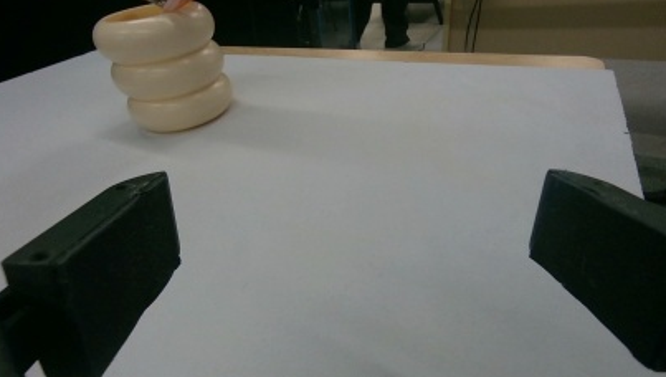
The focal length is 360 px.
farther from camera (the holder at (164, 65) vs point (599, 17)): point (599, 17)
